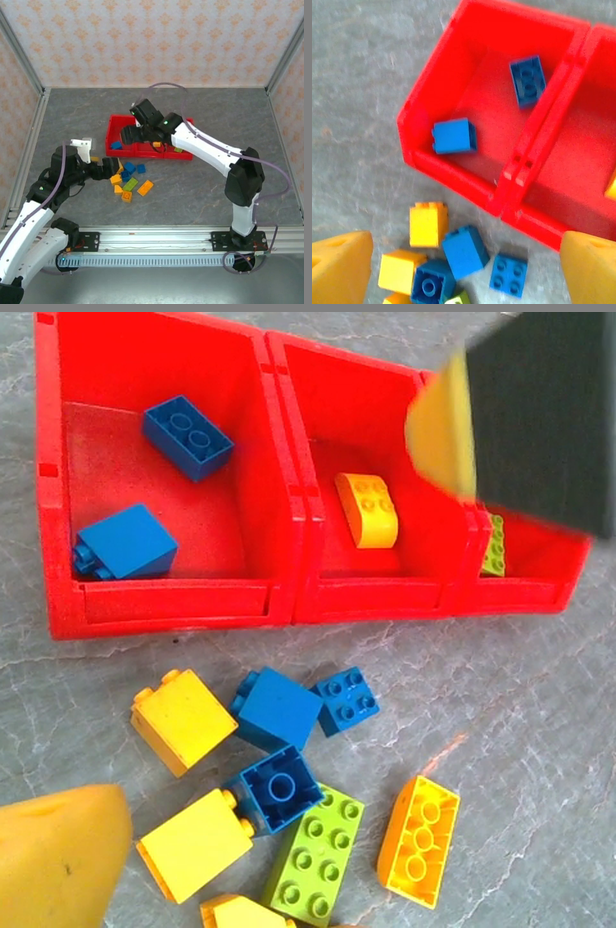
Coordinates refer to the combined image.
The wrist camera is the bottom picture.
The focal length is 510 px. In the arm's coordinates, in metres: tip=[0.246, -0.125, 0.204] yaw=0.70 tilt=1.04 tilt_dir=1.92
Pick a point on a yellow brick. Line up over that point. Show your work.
Yellow brick: at (237, 910)
Where the gripper would land: (192, 856)
Error right in the image ~ 0.023 m
Error up in the image ~ -0.021 m
Image right, in the arm's axes = (cos(yaw), sin(yaw)) = (cos(0.70), sin(0.70)) = (0.765, 0.644)
Image up, in the arm's axes = (-sin(yaw), cos(yaw)) = (-0.644, 0.765)
Move = error right * image right + error up * image up = 0.023 * (0.765, 0.644) + (-0.021) * (-0.644, 0.765) = (0.031, -0.001) m
Goal = tip + move = (0.246, -0.125) + (0.031, -0.001) = (0.277, -0.126) m
Distance to move = sqrt(0.031**2 + (-0.001)**2) = 0.031 m
Lined up before the move (within 0.02 m)? 0.031 >= 0.02, so no
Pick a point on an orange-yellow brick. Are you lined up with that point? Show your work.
Orange-yellow brick: at (370, 507)
Where the gripper would land: (192, 856)
Error right in the image ~ 0.091 m
Error up in the image ~ 0.235 m
Image right, in the arm's axes = (cos(yaw), sin(yaw)) = (cos(0.70), sin(0.70)) = (0.765, 0.644)
Image up, in the arm's axes = (-sin(yaw), cos(yaw)) = (-0.644, 0.765)
Move = error right * image right + error up * image up = 0.091 * (0.765, 0.644) + 0.235 * (-0.644, 0.765) = (-0.082, 0.238) m
Goal = tip + move = (0.246, -0.125) + (-0.082, 0.238) = (0.164, 0.113) m
Distance to move = sqrt((-0.082)**2 + 0.238**2) = 0.252 m
Lined up (within 0.02 m)? 0.252 >= 0.02, so no
